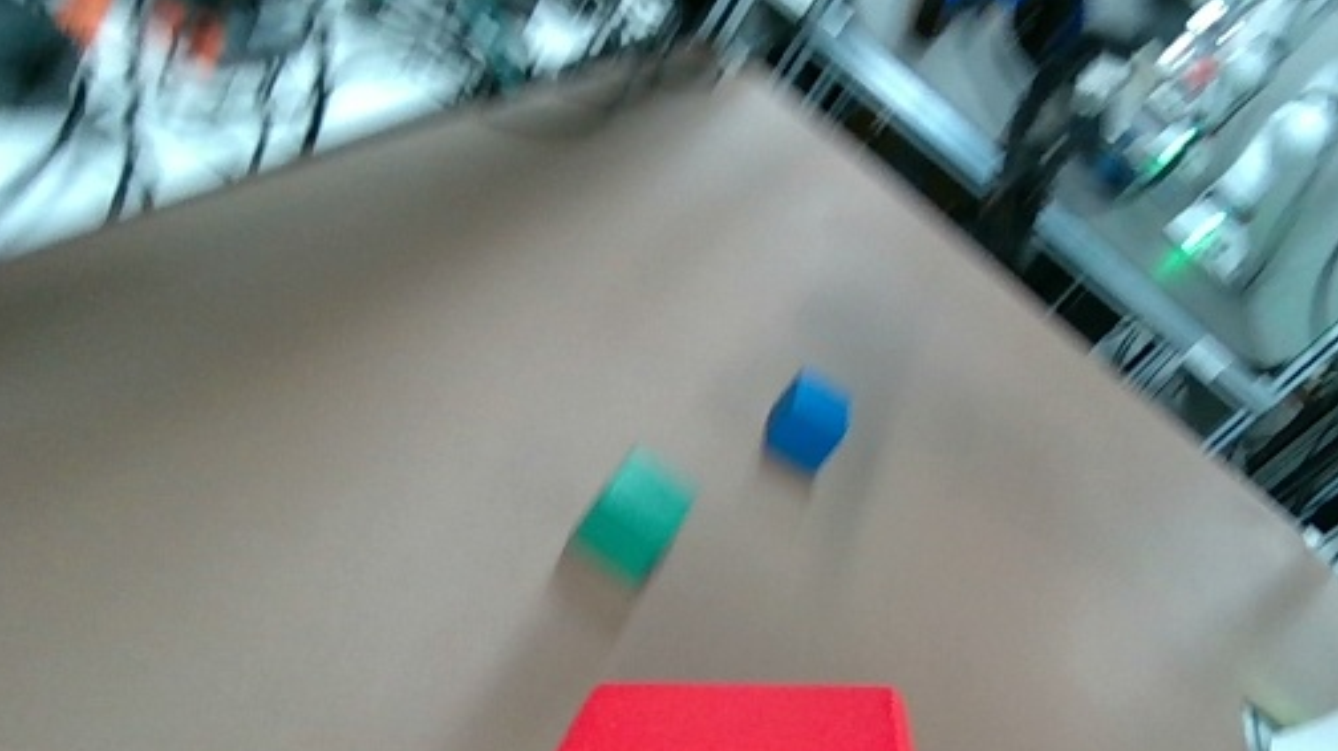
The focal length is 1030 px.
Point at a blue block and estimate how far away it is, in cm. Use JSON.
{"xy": [811, 412], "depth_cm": 80.8}
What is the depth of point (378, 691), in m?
0.49
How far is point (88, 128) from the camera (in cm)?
61.6
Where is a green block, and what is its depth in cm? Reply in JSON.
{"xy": [635, 518], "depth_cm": 61.9}
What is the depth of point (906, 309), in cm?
123.0
